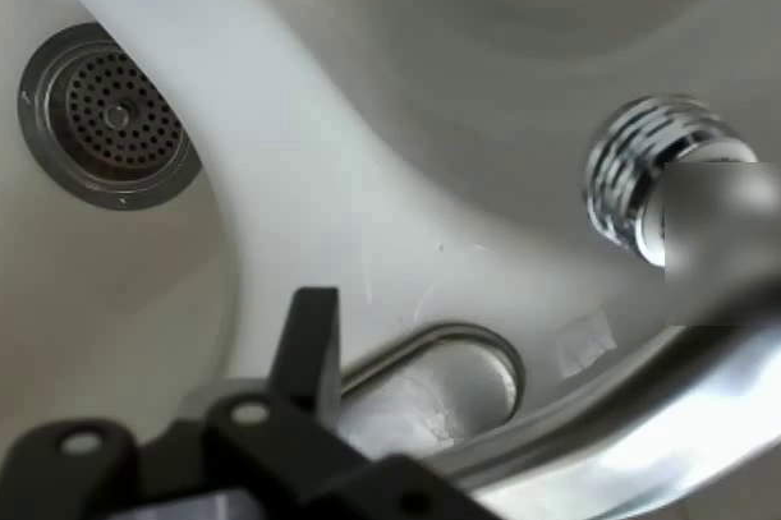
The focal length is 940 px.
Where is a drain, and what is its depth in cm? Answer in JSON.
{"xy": [104, 134], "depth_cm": 57.7}
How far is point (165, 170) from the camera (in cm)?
57.1
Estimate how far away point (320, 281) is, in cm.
36.2
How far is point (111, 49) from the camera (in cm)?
55.0
